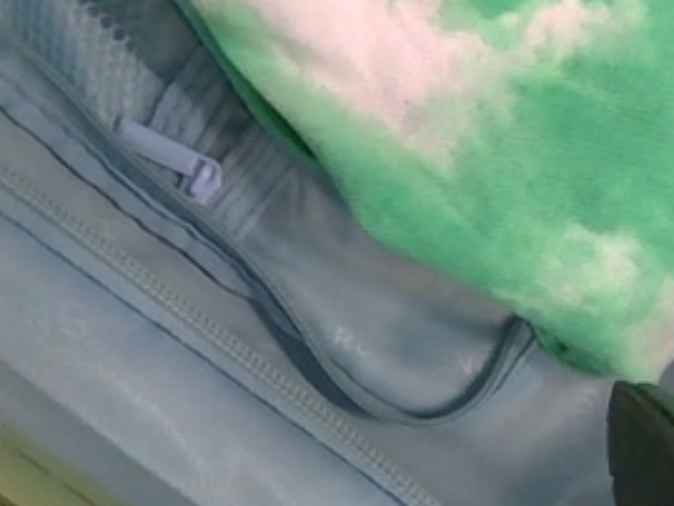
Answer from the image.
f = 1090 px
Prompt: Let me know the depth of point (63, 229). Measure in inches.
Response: 7.5in

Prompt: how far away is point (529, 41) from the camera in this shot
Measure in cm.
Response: 24.9cm

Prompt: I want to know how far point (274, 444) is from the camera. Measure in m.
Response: 0.197m

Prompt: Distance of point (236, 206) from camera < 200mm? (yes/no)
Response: no

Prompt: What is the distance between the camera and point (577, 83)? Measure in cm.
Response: 25.1cm

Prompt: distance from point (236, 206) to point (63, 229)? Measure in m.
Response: 0.097m

